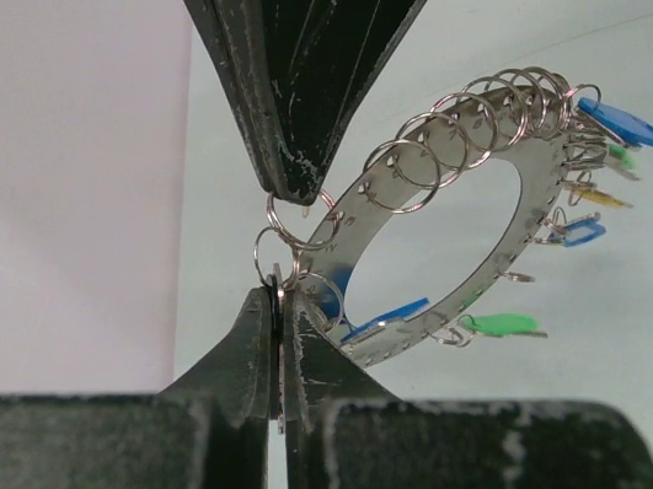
Depth estimate for the spot at pixel <582, 338>, please. A rough figure will do.

14 in

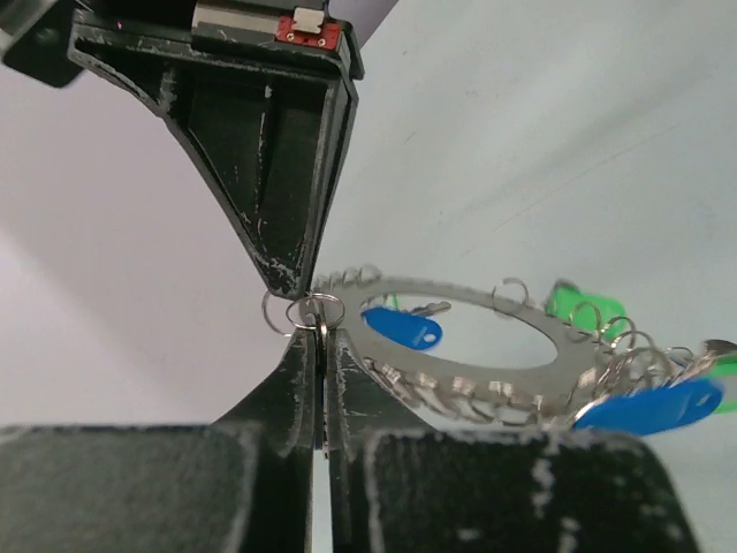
Depth estimate for the spot at pixel <189, 296>, please. A rough figure will do.

29 in

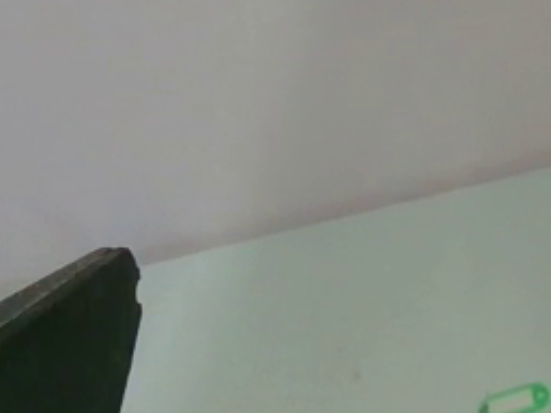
Depth estimate for the spot at pixel <259, 31>, please. A rough figure will do.

30 in

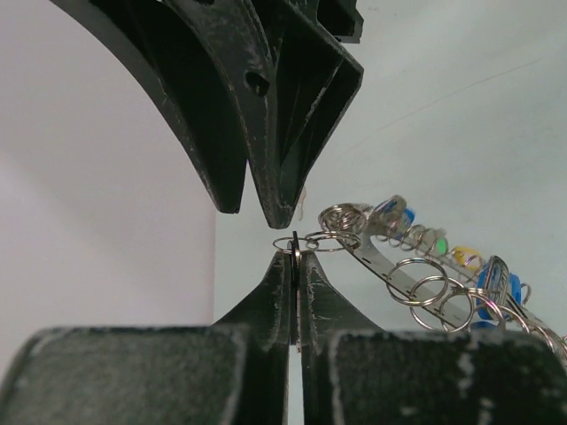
Depth estimate for the spot at pixel <473, 244>, please. A rough figure will do.

14 in

